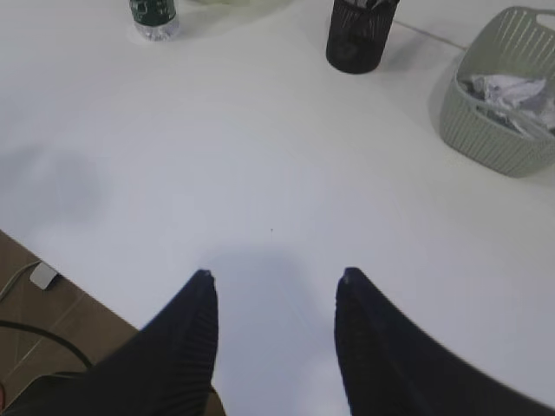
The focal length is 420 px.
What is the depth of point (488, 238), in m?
0.461
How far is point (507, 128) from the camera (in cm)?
44.3
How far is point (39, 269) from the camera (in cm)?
115.9
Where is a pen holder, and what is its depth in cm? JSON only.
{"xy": [361, 22], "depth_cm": 52.4}
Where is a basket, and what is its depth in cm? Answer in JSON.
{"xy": [515, 45], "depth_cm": 57.5}
